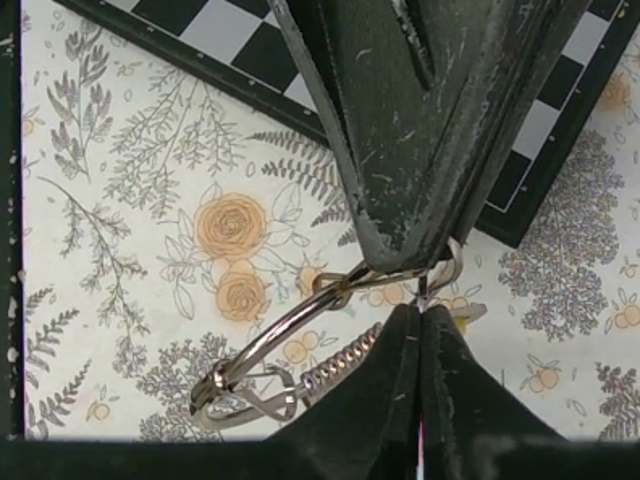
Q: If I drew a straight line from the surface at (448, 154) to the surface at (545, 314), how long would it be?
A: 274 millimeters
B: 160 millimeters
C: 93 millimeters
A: A
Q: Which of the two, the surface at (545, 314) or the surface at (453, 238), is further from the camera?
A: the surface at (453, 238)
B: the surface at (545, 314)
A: B
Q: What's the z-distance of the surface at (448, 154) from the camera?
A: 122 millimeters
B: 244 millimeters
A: A
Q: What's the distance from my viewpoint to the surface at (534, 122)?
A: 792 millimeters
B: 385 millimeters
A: B
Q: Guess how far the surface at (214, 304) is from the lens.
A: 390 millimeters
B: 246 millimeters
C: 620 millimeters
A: A
